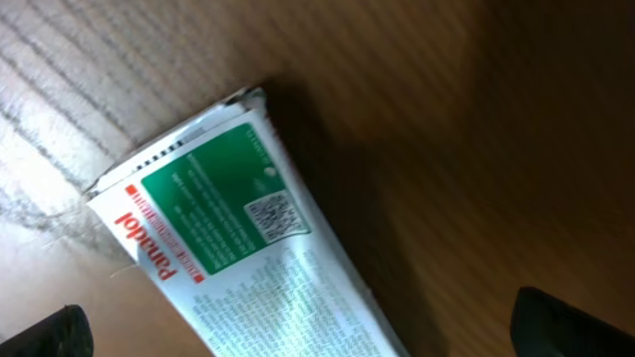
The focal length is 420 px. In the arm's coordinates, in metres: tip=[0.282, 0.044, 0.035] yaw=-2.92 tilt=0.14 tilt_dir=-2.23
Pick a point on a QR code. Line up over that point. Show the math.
QR code: at (273, 210)
Spot straight below the gripper: (281, 275)
Gap right in the picture ≈ -0.003 m
Gap up in the picture ≈ 0.020 m
Picture right, in the arm's axes = (cos(yaw), sin(yaw)) = (cos(-2.92), sin(-2.92)) = (-0.976, -0.220)
Picture up, in the arm's axes = (-sin(yaw), cos(yaw)) = (0.220, -0.976)
Move = gap right × picture right + gap up × picture up = -0.003 × (-0.976, -0.220) + 0.020 × (0.220, -0.976) = (0.007, -0.019) m
New position = tip + move = (0.282, 0.044) + (0.007, -0.019) = (0.289, 0.025) m
Distance to move = √(0.007² + (-0.019)²) = 0.02025 m
Already lined up (within 0.02 m)? 0.02025 ≥ 0.02, so no
